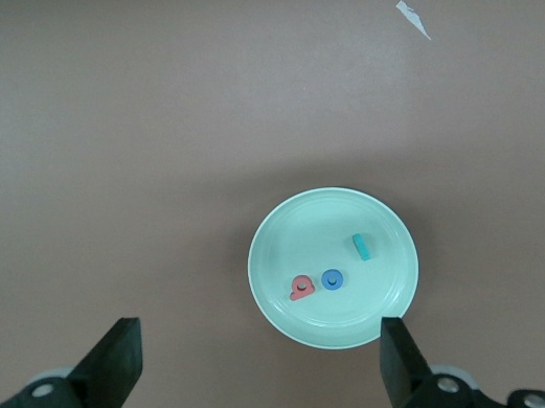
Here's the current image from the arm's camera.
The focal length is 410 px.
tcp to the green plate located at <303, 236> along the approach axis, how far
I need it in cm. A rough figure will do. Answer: 32 cm
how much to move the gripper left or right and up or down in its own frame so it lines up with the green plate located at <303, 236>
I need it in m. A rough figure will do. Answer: right by 0.03 m; down by 0.04 m
